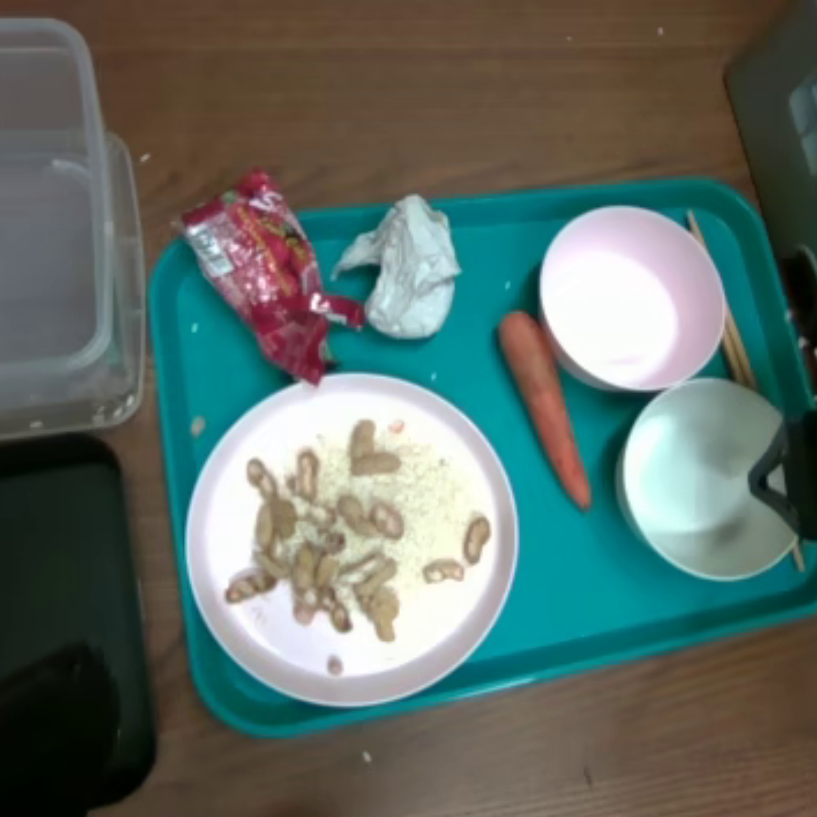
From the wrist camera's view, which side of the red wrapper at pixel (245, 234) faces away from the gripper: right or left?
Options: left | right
left
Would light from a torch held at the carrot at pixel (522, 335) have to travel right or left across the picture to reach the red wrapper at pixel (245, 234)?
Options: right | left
left
